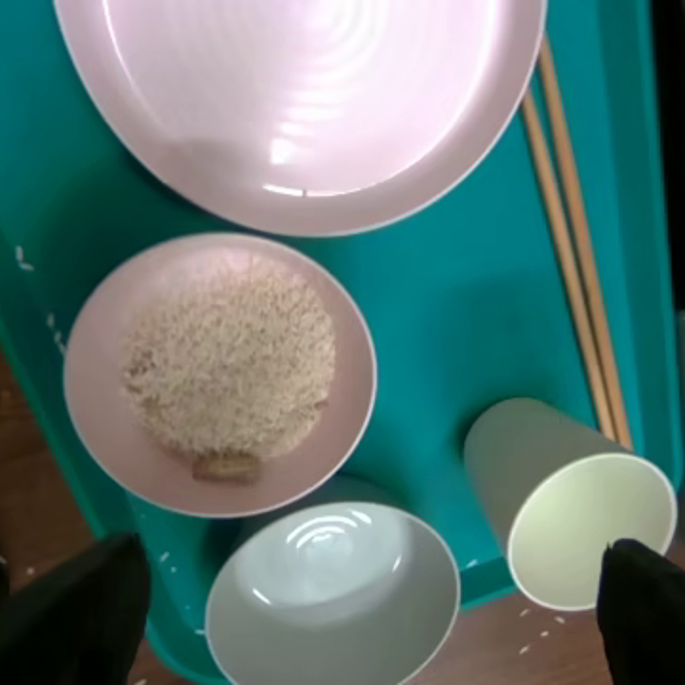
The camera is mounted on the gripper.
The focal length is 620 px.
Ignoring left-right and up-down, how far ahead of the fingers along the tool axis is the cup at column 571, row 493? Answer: 150 millimetres
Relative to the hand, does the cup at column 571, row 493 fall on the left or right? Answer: right
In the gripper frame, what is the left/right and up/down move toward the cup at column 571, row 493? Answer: right by 89 millimetres, down by 111 millimetres
